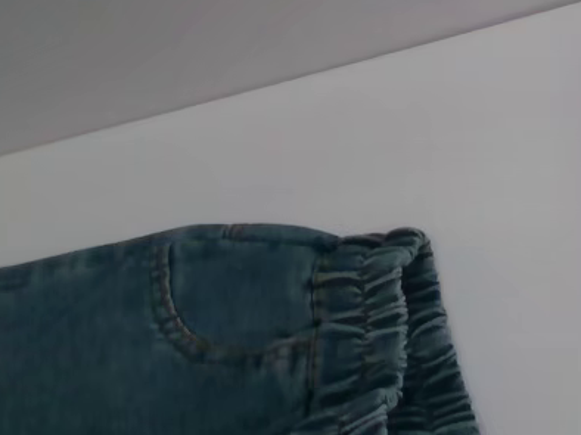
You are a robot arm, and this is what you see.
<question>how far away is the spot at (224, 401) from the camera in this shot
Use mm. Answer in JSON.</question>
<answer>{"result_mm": 384}</answer>
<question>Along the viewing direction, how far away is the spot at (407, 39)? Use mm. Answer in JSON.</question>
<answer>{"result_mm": 484}</answer>
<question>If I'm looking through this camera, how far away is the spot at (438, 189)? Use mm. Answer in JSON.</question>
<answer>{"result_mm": 426}</answer>
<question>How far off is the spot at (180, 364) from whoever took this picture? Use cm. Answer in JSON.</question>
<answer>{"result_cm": 40.3}</answer>
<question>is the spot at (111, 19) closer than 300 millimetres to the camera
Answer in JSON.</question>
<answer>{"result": false}</answer>
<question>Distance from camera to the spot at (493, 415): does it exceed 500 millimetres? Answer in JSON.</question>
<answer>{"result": false}</answer>
